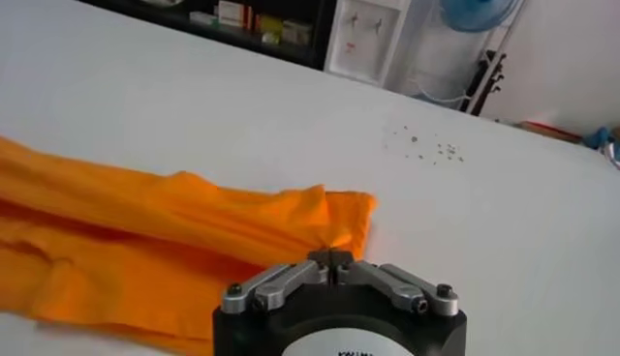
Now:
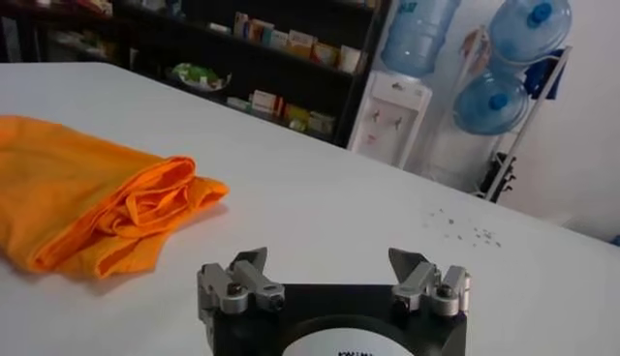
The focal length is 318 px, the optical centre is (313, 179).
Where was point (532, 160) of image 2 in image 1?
[522, 55]
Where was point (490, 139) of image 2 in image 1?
[479, 36]
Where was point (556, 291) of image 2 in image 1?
[511, 203]
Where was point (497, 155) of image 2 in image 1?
[486, 53]
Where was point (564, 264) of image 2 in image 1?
[526, 173]
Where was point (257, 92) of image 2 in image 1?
[221, 3]
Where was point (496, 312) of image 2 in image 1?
[446, 232]
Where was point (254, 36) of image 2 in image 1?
out of view
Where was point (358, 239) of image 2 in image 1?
[311, 171]
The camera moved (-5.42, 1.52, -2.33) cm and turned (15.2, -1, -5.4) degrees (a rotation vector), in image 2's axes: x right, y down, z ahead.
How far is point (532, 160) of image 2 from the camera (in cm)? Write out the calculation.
In image 1: (522, 55)
Lens distortion: small
Without the rotation = (522, 55) rotated by (-15.2, 1, 5.4) degrees = (524, 163)
Disparity in x = 524 − 532 = -8 px, too small to triangulate
Estimated depth ≈ 174.2 cm
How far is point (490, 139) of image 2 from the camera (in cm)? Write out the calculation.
In image 1: (479, 36)
Lens distortion: small
Without the rotation = (479, 36) rotated by (-15.2, 1, 5.4) degrees = (482, 143)
Disparity in x = 482 − 490 = -8 px, too small to triangulate
Estimated depth ≈ 173.6 cm
